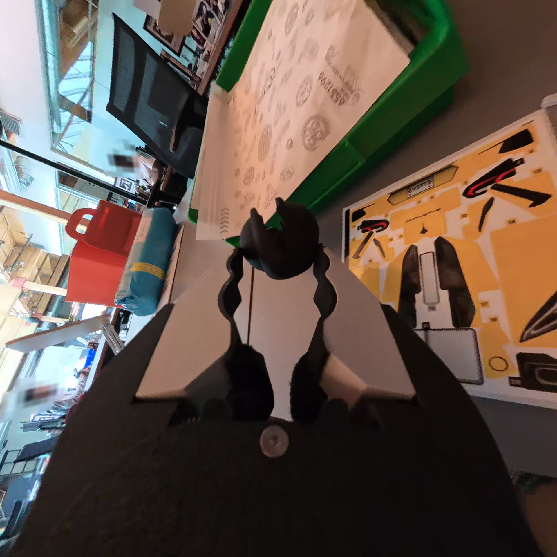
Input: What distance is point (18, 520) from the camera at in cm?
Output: 226.4 centimeters
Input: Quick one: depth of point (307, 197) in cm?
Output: 19.1 centimeters
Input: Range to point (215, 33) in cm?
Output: 151.3 centimeters
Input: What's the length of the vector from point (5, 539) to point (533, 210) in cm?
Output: 389.1 centimeters
